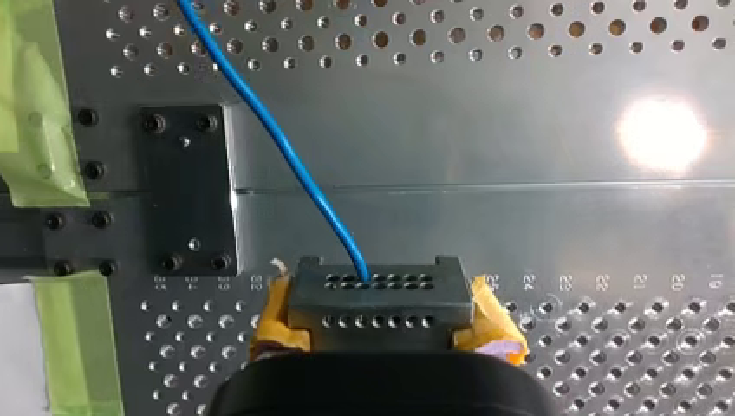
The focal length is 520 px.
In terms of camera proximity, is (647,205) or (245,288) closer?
(647,205)

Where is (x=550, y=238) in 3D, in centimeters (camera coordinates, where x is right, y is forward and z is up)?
(10.1, 29.1, -0.9)

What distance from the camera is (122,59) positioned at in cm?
29.4

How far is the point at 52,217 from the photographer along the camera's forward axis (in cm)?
31.7

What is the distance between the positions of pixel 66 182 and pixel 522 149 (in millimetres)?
263

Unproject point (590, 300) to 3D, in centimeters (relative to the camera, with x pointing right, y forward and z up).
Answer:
(12.5, 29.6, -4.4)

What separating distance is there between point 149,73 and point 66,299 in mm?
151

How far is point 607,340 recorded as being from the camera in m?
0.300

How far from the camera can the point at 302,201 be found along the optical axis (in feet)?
0.988

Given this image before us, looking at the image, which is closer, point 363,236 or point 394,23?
point 394,23

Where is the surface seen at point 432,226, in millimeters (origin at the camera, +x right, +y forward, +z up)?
(36, 297, -2)

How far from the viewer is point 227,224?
11.97 inches

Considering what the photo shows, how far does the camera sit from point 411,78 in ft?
0.921

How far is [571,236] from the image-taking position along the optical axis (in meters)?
0.290

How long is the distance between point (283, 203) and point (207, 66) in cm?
8.6

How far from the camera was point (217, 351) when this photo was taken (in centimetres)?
32.7

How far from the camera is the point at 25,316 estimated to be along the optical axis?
334 millimetres

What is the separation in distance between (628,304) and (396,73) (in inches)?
7.17

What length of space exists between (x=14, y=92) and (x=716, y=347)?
16.72 inches

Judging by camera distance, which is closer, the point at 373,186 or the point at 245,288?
the point at 373,186

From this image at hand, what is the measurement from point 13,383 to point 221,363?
14.6 centimetres
